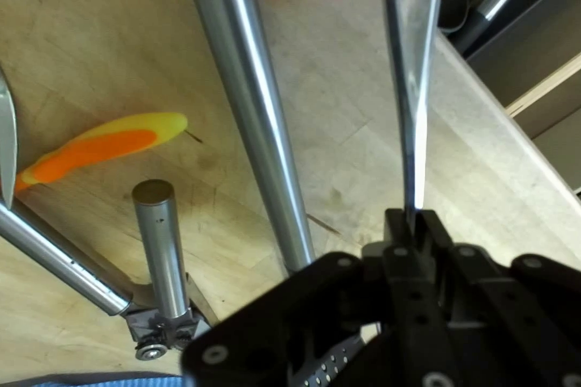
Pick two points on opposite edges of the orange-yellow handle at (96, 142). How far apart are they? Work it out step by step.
Physical size ≈ 1.6 cm
Opposite edges: (92, 128), (103, 161)
Size in pixels = √((103 − 92)² + (161 − 128)²) = 35 px
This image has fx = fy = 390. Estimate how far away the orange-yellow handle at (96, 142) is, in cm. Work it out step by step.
Distance from the camera = focal length × physical size / size in pixels = 390 × 1.6 / 35 = 17.8 cm
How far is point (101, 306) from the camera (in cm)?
24.8
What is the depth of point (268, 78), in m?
0.16
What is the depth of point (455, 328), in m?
0.10
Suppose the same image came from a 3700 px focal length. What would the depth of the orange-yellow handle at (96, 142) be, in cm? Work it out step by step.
Distance from the camera = focal length × physical size / size in pixels = 3700 × 1.6 / 35 = 169.1 cm
